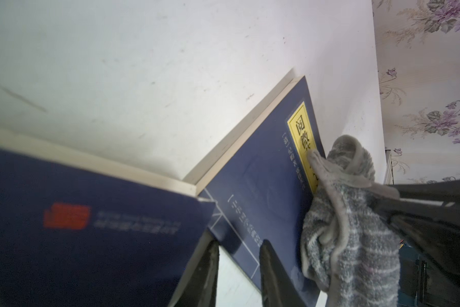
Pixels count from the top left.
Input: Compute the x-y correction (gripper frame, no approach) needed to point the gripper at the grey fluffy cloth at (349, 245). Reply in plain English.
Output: You'd move 8.9 cm right and 4.0 cm down.
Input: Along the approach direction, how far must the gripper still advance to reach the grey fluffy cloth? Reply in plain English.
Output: 3.1 cm forward.
